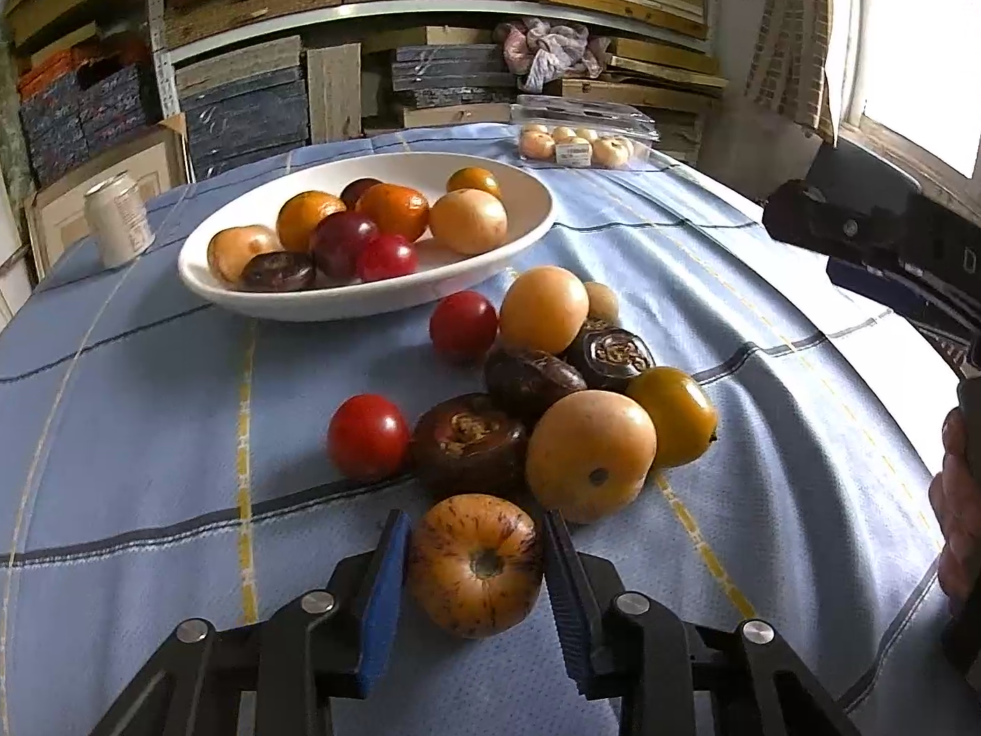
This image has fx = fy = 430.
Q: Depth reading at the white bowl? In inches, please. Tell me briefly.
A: Maybe 7.2 inches.
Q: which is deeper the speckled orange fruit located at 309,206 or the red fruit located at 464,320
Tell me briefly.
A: The speckled orange fruit, by depth.
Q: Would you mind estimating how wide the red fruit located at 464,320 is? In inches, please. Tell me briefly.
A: Something like 1.2 inches.
